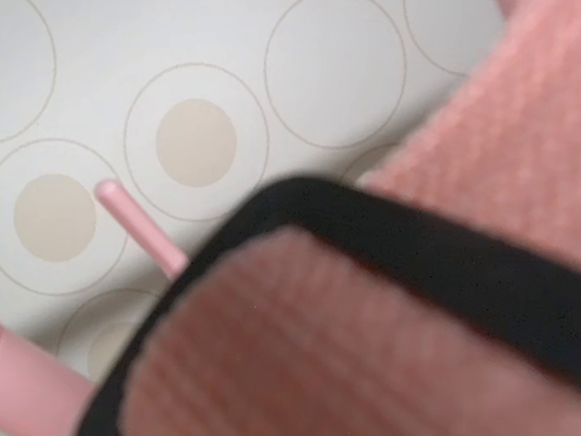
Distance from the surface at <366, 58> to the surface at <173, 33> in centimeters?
13.9 cm
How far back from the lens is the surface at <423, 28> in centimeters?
42.5 cm
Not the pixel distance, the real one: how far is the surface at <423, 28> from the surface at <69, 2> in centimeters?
25.1 cm
